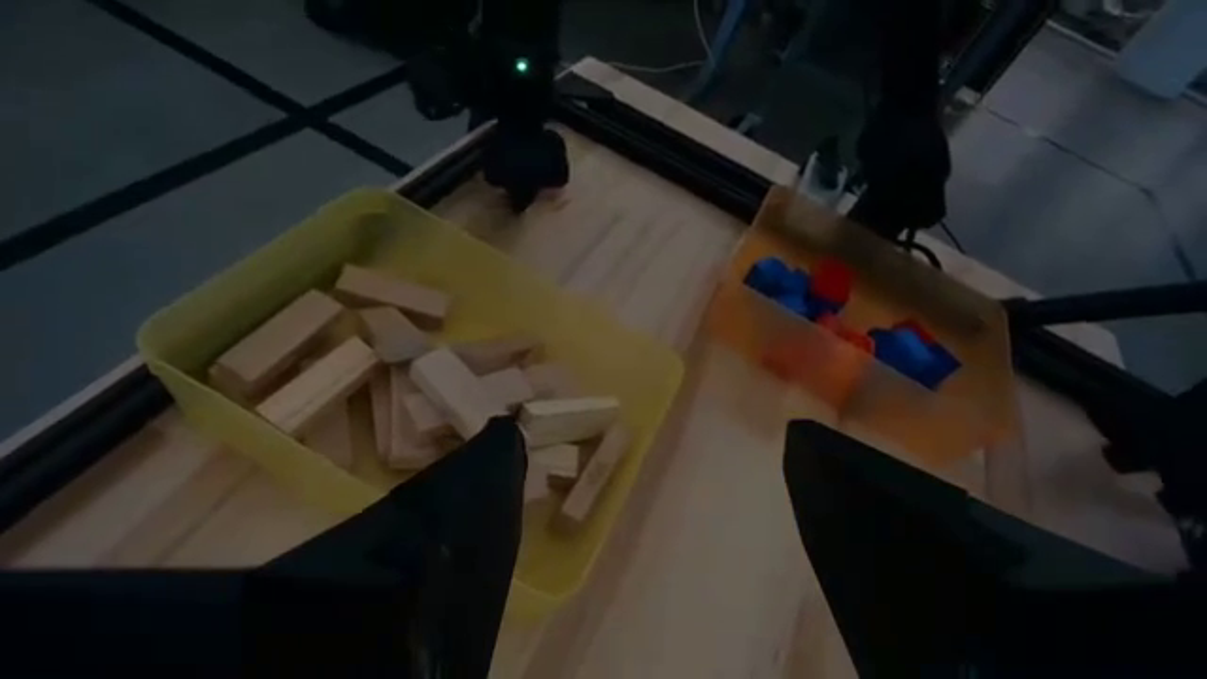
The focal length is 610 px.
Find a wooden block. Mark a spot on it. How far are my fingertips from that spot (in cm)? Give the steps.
Where the fingertips would meet: pixel (664, 452), depth: about 11.0 cm
Wooden block: pixel (366, 285), depth: about 42.6 cm
Forward = object depth - fingertip depth = 42.6 - 11.0 = 31.6 cm
Right of the fingertips: about -17.9 cm
Down from the fingertips: about -6.1 cm
Straight-line distance = sqrt(forward^2 + right^2 + down^2) = sqrt(31.6^2 + (-17.9)^2 + (-6.1)^2) = 36.8 cm
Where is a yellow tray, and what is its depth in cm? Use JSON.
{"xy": [370, 229], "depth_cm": 43.2}
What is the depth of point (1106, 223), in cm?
346.2
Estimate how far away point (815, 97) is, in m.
3.063
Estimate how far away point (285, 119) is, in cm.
185.5
